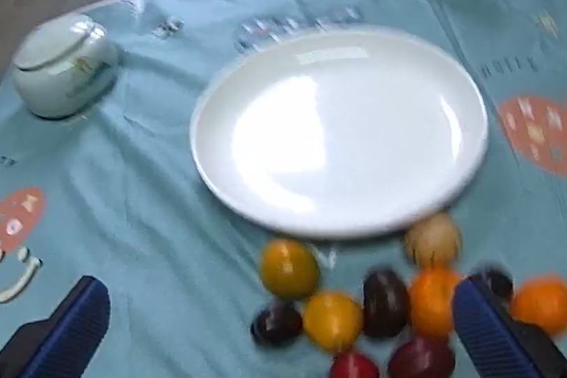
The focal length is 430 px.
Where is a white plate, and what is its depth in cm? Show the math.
Location: (334, 134)
Edge pixels: (190, 134), (487, 134)
Size in the image = 487 - 190 = 297 px
Physical size ≈ 25.2 cm
Depth = focal length · physical size / size in the image = 430 · 25.2 / 297 = 36.5 cm
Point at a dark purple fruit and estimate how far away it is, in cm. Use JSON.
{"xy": [385, 292], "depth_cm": 24.1}
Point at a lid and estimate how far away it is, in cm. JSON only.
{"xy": [56, 37], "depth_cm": 44.4}
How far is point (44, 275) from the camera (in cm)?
31.7
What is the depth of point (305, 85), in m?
0.43
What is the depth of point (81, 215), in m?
0.36
